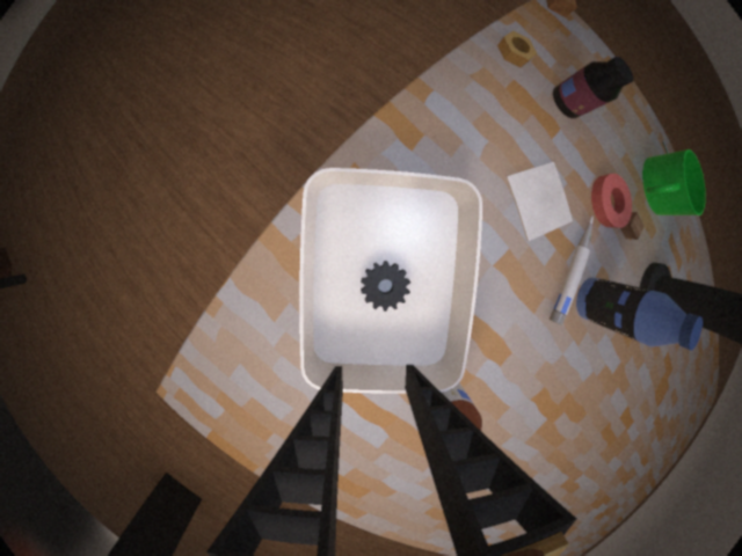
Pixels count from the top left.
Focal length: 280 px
What's the along-axis gap between the gripper tips and the roll of tape at pixel 603,200?
[A] 8.6 cm [B] 12.8 cm
Answer: A
Next target the gear at pixel 390,294: what gripper-frame move gets the fingertips there?
[A] 2.0 cm to the right, then 2.9 cm up, then 9.3 cm forward [B] 2.0 cm to the right, then 2.9 cm down, then 9.3 cm forward
Answer: A
How far would my fingertips travel in a straight line to get to the bottle at pixel 591,87?
[A] 33.4 cm [B] 22.9 cm [C] 48.9 cm
Answer: A
The nut at pixel 513,53 — how much sideways and how much up or down to line up?
[A] 15.9 cm to the right, then 29.3 cm up [B] 15.9 cm to the left, then 29.3 cm up [C] 15.9 cm to the right, then 29.3 cm down [D] 15.9 cm to the left, then 29.3 cm down
Answer: A
